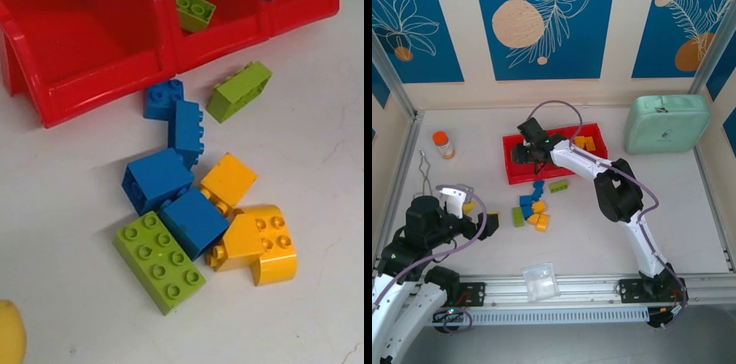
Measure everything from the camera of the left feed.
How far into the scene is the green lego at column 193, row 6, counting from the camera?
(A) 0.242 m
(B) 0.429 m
(B) 0.429 m
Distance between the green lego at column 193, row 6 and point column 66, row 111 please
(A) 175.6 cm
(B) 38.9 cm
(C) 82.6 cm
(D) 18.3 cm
(D) 18.3 cm
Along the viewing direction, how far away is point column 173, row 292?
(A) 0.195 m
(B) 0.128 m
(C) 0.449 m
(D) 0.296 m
(D) 0.296 m
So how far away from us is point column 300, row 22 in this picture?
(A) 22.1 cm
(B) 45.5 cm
(B) 45.5 cm
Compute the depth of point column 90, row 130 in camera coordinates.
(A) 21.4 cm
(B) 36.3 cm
(B) 36.3 cm
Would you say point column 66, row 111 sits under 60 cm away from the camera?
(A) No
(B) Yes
(B) Yes
